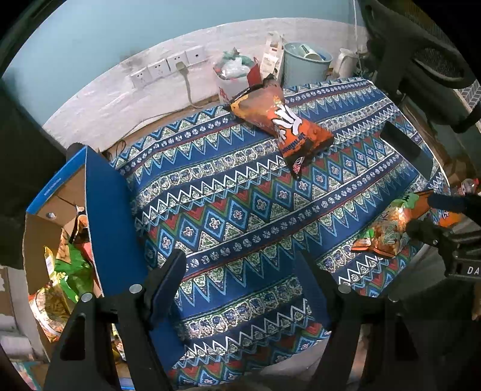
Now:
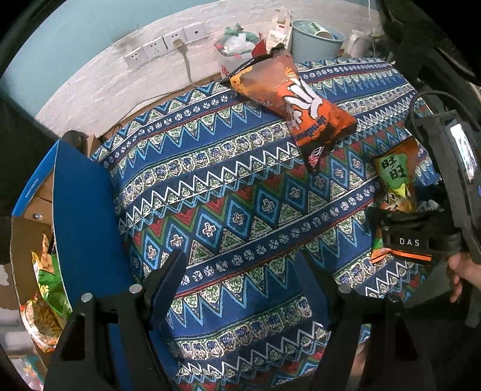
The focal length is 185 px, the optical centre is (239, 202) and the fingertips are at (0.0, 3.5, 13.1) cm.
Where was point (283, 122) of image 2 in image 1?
[273, 139]
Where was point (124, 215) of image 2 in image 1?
[141, 214]
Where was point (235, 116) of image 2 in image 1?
[234, 135]
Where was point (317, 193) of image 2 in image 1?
[301, 194]
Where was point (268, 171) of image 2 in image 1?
[261, 178]
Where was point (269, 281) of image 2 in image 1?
[264, 264]
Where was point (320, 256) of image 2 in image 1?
[305, 243]
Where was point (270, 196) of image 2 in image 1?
[263, 197]
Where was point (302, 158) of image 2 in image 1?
[288, 167]
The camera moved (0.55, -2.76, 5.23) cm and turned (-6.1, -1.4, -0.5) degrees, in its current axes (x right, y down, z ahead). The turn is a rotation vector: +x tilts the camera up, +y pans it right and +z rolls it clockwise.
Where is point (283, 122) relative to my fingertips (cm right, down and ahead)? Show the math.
Same point in image 1: (273, 139)
Lens distortion: small
Without the rotation = (273, 139) rotated by (6.1, 1.4, 0.5) degrees = (280, 116)
Shift in y = 116 - 122 = -6 px, too small to triangulate
Depth ≈ 23.4 cm
Right of the camera ≈ 6.1 cm
Down from the camera ≈ -11.1 cm
From the fingertips = (right, down, depth) - fingertips = (6.1, -11.1, 23.4) - (0.0, 3.5, 13.1) = (6.1, -14.6, 10.3) cm
Between the fingers? no
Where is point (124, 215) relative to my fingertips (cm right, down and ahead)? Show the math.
Same point in image 1: (141, 214)
Lens distortion: too large to triangulate
Depth ≈ 21.0 cm
Right of the camera ≈ -15.2 cm
Down from the camera ≈ 1.7 cm
From the fingertips = (right, down, depth) - fingertips = (-15.2, 1.7, 21.0) - (0.0, 3.5, 13.1) = (-15.2, -1.8, 7.9) cm
Between the fingers? no
